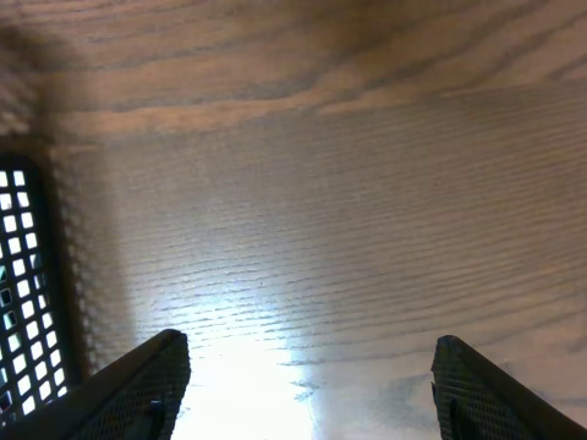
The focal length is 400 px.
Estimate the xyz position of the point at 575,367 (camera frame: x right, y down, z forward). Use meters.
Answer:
(0.191, 0.100, 0.259)

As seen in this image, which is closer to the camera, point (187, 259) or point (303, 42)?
point (303, 42)

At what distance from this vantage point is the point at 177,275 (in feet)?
0.860

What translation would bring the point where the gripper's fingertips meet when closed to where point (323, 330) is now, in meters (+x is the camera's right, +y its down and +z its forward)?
(0.017, 0.039, 0.168)

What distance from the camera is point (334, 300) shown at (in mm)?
260

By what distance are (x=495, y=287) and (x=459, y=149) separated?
3.69 inches

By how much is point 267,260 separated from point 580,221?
20.3 centimetres

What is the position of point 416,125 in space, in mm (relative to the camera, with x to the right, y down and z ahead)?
(76, -59, 243)

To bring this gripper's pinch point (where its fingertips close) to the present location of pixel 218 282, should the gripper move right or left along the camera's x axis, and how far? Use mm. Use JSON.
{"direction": "left", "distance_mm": 52}

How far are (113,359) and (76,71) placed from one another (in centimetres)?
18.8

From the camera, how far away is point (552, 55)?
0.234 metres

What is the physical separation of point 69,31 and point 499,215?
0.956 ft

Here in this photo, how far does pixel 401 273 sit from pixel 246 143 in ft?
0.425

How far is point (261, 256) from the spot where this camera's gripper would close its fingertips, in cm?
16.5

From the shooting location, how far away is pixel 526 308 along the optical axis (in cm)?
25.5

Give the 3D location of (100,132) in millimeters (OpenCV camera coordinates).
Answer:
(-121, -55, 252)

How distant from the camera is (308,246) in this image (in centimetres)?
25.6

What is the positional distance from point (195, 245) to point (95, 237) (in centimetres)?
6.5

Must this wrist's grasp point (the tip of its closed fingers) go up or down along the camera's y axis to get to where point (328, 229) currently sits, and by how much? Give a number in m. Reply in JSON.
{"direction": "up", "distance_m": 0.029}

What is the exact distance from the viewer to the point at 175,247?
260 mm

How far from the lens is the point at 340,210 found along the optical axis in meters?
0.252

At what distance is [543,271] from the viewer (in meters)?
0.251

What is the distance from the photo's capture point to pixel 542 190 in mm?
245
